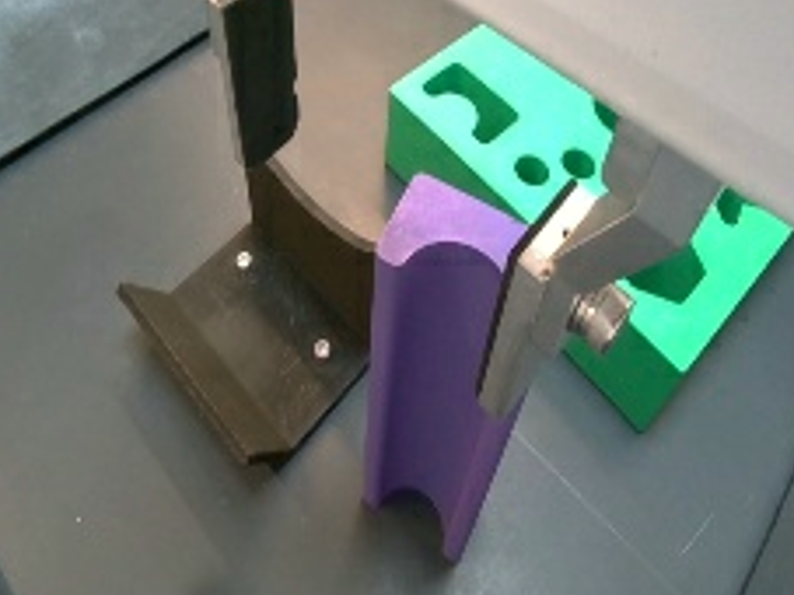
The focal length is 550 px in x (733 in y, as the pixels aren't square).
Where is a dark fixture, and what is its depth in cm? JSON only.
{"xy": [243, 341], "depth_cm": 33.9}
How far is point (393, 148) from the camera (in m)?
0.404
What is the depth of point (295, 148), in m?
0.426
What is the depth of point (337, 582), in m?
0.283
